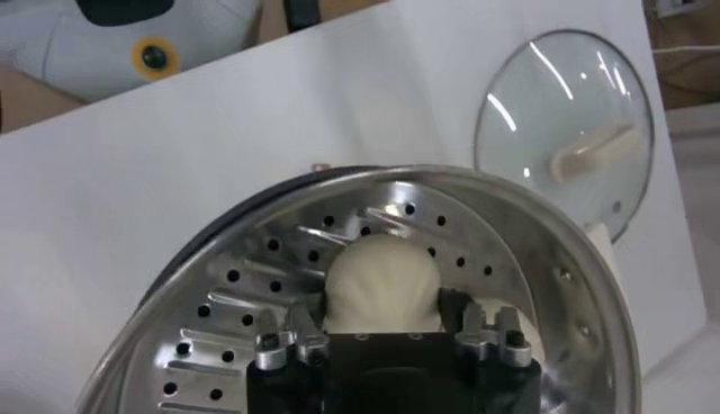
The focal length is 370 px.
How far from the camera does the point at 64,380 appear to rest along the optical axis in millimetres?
316

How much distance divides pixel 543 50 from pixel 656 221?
0.999ft

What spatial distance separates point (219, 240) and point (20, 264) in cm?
23.8

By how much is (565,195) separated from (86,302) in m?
0.53

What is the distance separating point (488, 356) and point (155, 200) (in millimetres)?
302

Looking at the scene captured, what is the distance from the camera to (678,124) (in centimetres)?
110.7

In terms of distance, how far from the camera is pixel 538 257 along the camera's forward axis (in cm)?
25.3

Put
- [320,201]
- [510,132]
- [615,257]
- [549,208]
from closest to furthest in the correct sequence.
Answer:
[549,208] → [320,201] → [510,132] → [615,257]

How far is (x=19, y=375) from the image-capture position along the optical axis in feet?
1.00

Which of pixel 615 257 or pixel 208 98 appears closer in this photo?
pixel 208 98

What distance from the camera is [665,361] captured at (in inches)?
21.69

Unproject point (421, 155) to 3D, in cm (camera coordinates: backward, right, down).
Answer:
(-41.1, 6.3, -6.1)

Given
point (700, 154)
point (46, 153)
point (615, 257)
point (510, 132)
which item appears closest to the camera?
point (46, 153)

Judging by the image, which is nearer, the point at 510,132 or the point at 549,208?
the point at 549,208

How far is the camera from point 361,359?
14.6 cm

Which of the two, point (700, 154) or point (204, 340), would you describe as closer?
point (204, 340)

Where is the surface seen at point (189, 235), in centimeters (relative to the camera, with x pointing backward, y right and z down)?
(-33.9, -15.9, 2.2)

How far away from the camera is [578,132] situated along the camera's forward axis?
0.48 m

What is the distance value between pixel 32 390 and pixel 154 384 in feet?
0.67

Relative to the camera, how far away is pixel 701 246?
767 millimetres

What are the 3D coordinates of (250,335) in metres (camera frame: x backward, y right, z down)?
(-0.214, -0.066, 0.072)

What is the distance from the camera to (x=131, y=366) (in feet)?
0.61

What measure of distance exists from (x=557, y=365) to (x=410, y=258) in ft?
0.48
